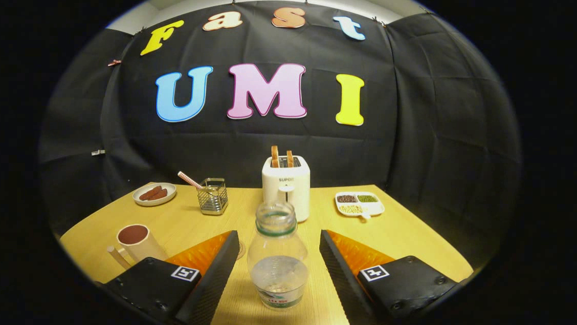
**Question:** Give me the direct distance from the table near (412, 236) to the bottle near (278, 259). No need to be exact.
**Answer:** ~0.39 meters

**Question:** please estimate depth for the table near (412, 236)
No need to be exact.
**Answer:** ~0.30 meters

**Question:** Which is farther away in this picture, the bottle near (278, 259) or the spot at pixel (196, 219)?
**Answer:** the spot at pixel (196, 219)

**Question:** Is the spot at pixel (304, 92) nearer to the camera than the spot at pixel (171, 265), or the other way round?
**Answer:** the spot at pixel (171, 265)

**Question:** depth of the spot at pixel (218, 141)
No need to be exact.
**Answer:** ~0.68 meters

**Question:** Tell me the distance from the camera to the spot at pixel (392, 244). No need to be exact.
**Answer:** ~0.29 meters

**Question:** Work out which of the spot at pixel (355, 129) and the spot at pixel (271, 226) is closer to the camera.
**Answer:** the spot at pixel (271, 226)

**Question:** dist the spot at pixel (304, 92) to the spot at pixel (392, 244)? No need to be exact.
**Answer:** ~0.70 meters

